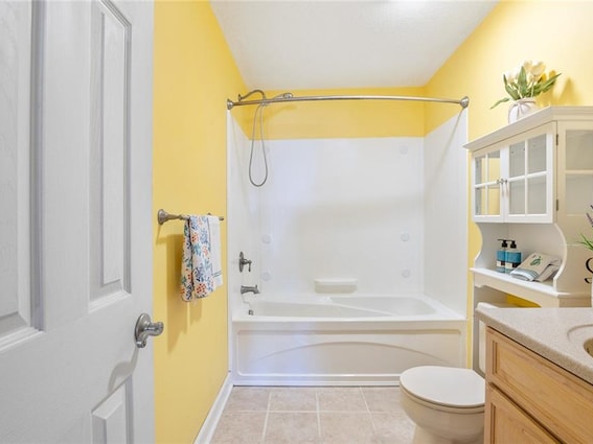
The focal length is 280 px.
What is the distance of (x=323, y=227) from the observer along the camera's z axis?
299 centimetres

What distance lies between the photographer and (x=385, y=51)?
2267 mm

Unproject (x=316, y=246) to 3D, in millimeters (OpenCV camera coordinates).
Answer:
(205, 251, 2984)

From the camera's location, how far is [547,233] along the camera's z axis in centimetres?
145

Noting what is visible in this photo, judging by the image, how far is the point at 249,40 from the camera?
2077 millimetres

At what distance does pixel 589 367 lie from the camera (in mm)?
642

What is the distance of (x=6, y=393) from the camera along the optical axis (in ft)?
1.17

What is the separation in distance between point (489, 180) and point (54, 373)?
6.37 ft

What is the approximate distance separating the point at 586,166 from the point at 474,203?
1.85 feet

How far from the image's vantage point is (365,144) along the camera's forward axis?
2974 mm

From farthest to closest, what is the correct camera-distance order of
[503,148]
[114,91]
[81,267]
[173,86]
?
[503,148] → [173,86] → [114,91] → [81,267]

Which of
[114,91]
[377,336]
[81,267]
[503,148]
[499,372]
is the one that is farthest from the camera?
[377,336]

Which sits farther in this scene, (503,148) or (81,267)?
(503,148)

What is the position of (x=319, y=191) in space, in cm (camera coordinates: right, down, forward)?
(24, -32, 301)

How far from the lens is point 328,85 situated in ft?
9.15

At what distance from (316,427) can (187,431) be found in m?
0.76

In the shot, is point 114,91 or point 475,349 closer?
point 114,91

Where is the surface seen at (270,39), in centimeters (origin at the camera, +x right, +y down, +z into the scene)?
(-19, -133, 207)

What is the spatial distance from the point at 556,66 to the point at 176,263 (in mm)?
2014

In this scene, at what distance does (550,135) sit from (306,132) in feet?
6.88

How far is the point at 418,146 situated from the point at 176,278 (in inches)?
104

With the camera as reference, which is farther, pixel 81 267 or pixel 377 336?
pixel 377 336

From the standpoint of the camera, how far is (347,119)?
298cm
